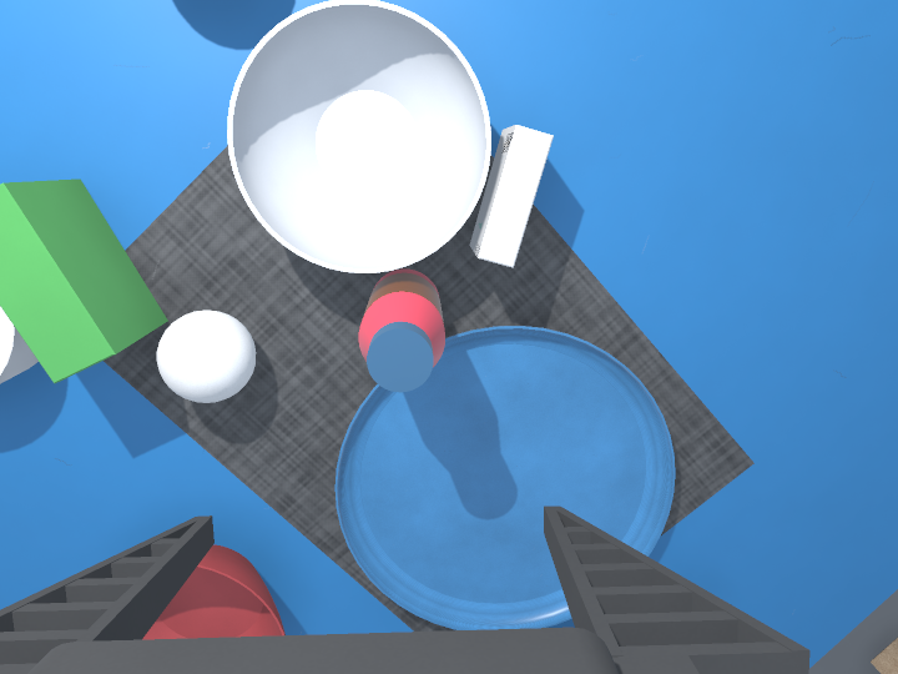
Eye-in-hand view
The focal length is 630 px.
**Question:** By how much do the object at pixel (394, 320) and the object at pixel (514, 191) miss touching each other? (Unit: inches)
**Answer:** 1.3 inches

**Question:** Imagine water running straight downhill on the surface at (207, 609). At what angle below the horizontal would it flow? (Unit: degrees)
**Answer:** 0°

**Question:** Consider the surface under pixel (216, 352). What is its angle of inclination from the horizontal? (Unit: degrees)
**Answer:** 35°

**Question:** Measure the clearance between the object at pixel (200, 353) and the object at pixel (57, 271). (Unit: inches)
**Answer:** 0.3 inches

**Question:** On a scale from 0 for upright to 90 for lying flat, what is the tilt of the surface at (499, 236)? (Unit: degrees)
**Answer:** 90°

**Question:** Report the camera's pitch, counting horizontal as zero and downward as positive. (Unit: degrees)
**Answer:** 74°

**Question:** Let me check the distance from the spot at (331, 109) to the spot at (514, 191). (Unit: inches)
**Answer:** 4.7 inches

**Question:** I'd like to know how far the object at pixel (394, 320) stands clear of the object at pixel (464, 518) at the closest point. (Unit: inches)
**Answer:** 0.2 inches

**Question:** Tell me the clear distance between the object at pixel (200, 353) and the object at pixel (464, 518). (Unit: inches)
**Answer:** 2.7 inches

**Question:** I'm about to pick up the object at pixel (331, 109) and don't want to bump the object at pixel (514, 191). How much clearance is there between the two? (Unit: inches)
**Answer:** 0.3 inches

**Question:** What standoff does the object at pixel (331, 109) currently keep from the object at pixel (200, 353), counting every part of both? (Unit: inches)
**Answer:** 2.5 inches

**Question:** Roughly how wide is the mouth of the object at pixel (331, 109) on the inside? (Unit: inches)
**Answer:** 5.1 inches

